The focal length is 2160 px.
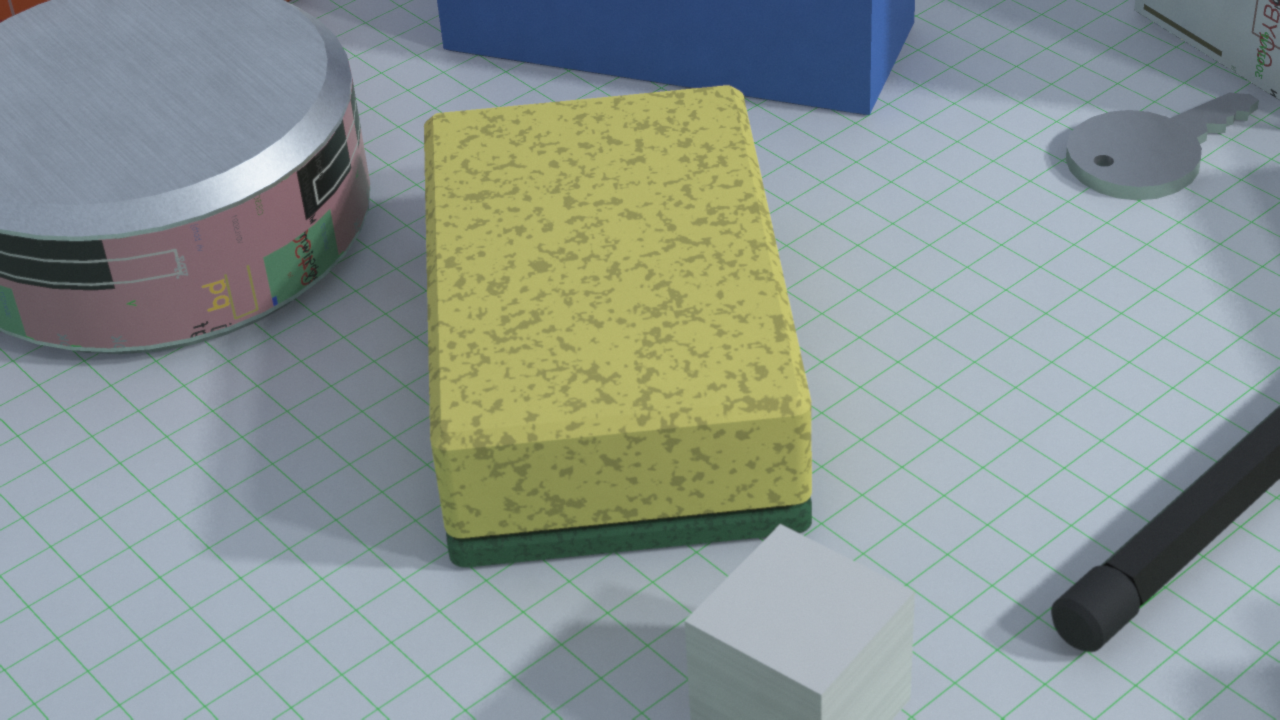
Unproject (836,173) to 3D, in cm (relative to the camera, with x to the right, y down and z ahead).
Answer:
(4.0, -3.8, 43.7)

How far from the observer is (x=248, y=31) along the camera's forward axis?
424 millimetres

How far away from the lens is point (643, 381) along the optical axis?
348mm

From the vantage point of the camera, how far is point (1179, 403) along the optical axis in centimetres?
38.0

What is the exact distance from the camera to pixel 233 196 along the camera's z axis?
0.389 meters

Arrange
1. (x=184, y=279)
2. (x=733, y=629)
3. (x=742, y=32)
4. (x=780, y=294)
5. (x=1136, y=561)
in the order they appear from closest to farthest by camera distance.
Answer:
(x=733, y=629) → (x=1136, y=561) → (x=780, y=294) → (x=184, y=279) → (x=742, y=32)

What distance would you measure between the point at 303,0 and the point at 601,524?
0.636 feet

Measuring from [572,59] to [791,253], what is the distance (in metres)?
0.080

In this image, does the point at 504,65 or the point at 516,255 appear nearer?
the point at 516,255

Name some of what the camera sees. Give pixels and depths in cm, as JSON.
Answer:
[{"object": "key", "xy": [1149, 147], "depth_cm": 43.3}]

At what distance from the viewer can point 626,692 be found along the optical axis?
0.337 meters

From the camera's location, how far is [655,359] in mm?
352

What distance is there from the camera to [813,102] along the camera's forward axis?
454mm

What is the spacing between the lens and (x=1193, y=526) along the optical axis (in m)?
0.345

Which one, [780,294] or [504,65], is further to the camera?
[504,65]

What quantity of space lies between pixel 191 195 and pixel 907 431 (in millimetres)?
134

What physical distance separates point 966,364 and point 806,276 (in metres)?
0.039

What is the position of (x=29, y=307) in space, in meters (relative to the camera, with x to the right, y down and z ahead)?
(-0.112, -0.010, 0.398)
